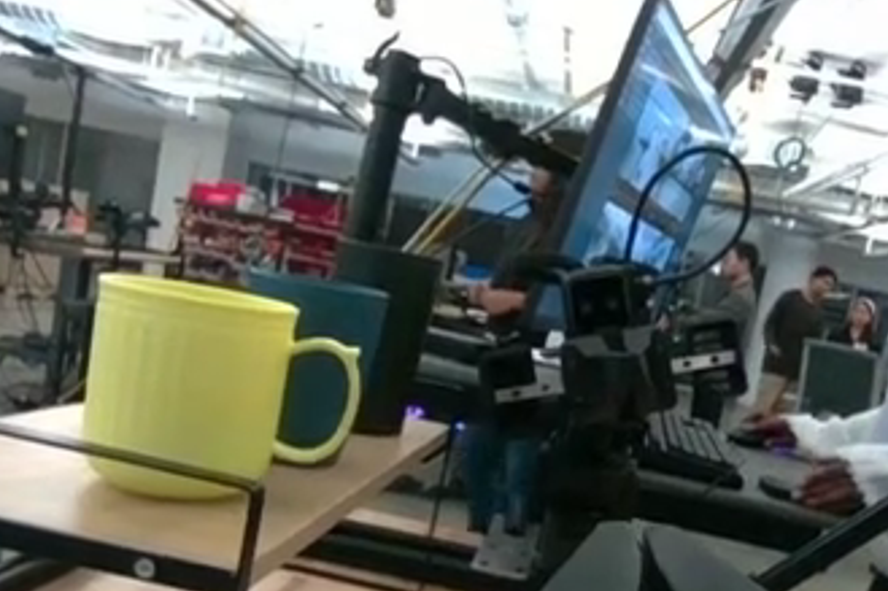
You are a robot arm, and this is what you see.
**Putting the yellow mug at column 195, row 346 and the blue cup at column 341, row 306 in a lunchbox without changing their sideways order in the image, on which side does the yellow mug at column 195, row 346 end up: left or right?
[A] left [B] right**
A

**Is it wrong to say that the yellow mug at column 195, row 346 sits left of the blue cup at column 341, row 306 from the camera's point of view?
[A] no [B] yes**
A

